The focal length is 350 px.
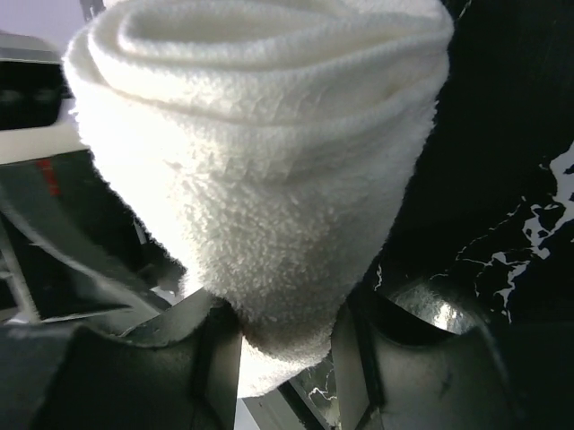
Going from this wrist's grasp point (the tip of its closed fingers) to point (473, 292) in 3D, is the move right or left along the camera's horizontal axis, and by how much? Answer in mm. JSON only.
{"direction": "right", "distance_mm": 59}

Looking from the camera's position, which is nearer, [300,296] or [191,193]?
[191,193]

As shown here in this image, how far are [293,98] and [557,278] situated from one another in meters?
0.08

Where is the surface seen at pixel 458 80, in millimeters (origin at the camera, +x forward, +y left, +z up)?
(94, -45, 37)

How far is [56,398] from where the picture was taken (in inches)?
1.25

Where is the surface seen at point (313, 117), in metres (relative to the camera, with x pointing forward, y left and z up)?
(0.070, -0.005, 0.020)

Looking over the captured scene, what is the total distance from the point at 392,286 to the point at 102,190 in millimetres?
169

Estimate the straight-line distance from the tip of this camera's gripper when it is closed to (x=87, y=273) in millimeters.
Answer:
98

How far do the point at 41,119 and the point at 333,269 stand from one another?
0.19 meters

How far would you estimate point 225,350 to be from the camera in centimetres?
9.0

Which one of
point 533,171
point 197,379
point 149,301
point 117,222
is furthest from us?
point 117,222

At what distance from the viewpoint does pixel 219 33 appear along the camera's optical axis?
74 mm

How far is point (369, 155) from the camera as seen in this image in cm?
7.7

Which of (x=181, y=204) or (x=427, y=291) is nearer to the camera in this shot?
(x=181, y=204)

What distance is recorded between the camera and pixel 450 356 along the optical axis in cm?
4.0

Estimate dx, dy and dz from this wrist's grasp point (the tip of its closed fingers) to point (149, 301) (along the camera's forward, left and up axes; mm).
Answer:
(14, 64, -19)

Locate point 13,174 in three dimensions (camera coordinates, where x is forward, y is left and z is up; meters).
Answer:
(0.158, 0.126, 0.020)

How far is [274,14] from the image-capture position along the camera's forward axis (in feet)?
0.24

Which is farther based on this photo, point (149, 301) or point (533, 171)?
point (149, 301)

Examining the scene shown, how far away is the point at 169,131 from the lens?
70mm

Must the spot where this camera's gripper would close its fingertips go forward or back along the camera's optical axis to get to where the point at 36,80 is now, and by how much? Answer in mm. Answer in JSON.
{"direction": "forward", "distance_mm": 26}

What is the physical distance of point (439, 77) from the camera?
80 mm

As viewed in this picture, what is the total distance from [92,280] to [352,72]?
16.0cm

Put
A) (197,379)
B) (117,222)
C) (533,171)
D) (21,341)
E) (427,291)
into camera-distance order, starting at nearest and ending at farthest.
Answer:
(21,341) < (197,379) < (533,171) < (427,291) < (117,222)

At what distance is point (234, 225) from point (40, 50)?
0.17 m

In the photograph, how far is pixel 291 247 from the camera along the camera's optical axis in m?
0.08

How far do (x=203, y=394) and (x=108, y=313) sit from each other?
13.0 cm
